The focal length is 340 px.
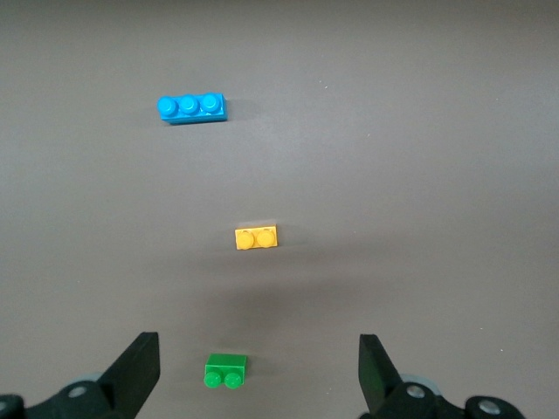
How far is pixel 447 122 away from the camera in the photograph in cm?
53.6

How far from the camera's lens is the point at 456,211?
55.0cm

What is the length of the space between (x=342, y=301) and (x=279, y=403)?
0.696ft

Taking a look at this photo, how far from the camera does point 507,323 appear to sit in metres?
0.57

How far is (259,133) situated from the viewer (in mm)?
536

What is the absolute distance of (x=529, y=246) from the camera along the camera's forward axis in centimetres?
55.7

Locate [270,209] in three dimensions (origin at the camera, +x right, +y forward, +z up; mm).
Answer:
(-19, 548, 7)

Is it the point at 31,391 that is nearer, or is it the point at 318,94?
the point at 318,94

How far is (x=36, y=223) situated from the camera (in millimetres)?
548

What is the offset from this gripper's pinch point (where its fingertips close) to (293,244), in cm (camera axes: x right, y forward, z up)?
(2.8, 39.0, 1.1)

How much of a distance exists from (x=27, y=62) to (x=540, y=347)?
960 mm

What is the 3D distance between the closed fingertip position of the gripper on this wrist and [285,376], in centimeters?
46.9

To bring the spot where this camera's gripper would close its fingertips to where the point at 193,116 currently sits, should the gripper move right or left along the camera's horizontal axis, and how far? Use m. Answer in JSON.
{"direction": "left", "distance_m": 0.120}

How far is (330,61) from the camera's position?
1.721 feet

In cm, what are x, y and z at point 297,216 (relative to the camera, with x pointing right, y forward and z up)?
(2.5, 55.0, -0.4)

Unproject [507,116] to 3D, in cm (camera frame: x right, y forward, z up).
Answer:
(35.9, 53.5, 15.5)

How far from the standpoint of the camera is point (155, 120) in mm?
532

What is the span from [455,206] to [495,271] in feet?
0.43

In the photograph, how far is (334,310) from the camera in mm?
566

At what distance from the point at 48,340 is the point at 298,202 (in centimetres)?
48.4

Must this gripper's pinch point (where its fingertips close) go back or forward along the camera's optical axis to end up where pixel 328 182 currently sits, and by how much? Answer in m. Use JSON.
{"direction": "forward", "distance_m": 0.380}

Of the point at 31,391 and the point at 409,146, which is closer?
the point at 409,146

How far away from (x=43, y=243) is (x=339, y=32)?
0.58 meters

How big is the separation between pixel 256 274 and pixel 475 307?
37.4 centimetres

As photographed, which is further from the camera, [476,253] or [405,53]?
[476,253]
